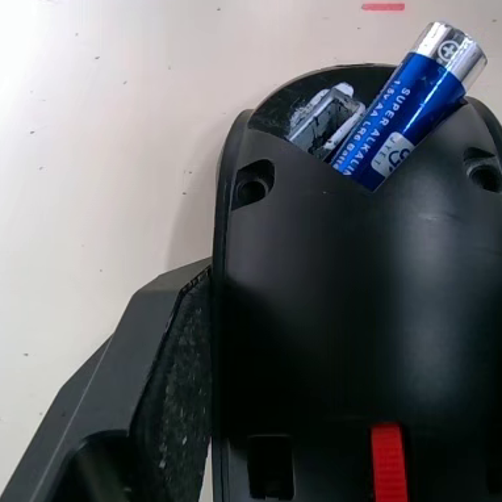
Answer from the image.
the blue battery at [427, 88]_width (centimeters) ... 1.2
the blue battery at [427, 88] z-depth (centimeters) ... 9.2
